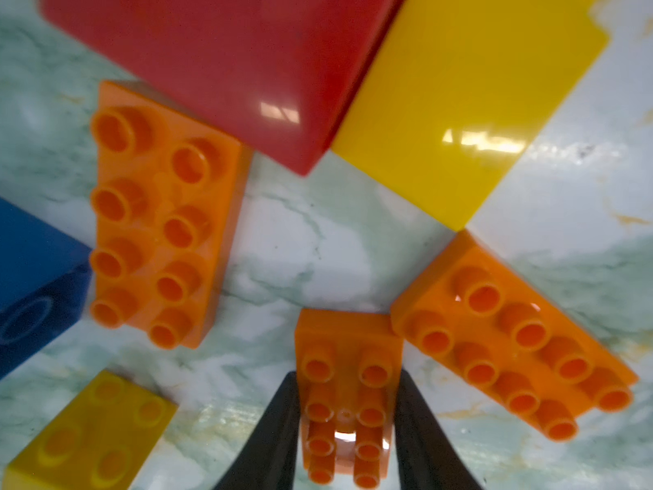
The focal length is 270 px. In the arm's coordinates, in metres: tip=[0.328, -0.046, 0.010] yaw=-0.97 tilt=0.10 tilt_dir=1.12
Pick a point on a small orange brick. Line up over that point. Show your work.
Small orange brick: pixel (346, 403)
Where the gripper would land: (341, 385)
Gap right in the image ~ 0.001 m
Gap up in the image ~ 0.004 m
Image right, in the arm's axes = (cos(yaw), sin(yaw)) = (cos(-0.97), sin(-0.97)) = (0.565, -0.825)
Image up, in the arm's axes = (-sin(yaw), cos(yaw)) = (0.825, 0.565)
Move = gap right * image right + gap up * image up = 0.001 * (0.565, -0.825) + 0.004 * (0.825, 0.565) = (0.004, 0.001) m
Target = tip + move = (0.328, -0.046) + (0.004, 0.001) = (0.332, -0.045) m
Distance to move = sqrt(0.004**2 + 0.001**2) = 0.004 m
Lined up already (within 0.02 m)? 0.004 < 0.02, so yes
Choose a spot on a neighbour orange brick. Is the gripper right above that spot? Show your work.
Neighbour orange brick: pixel (509, 339)
Where the gripper would land: (341, 385)
Gap right in the image ~ 0.044 m
Gap up in the image ~ 0.031 m
Image right, in the arm's axes = (cos(yaw), sin(yaw)) = (cos(-0.97), sin(-0.97)) = (0.565, -0.825)
Image up, in the arm's axes = (-sin(yaw), cos(yaw)) = (0.825, 0.565)
Move = gap right * image right + gap up * image up = 0.044 * (0.565, -0.825) + 0.031 * (0.825, 0.565) = (0.050, -0.019) m
Target = tip + move = (0.328, -0.046) + (0.050, -0.019) = (0.378, -0.065) m
Distance to move = sqrt(0.050**2 + (-0.019)**2) = 0.053 m
Lined up (within 0.02 m)? 0.053 >= 0.02, so no
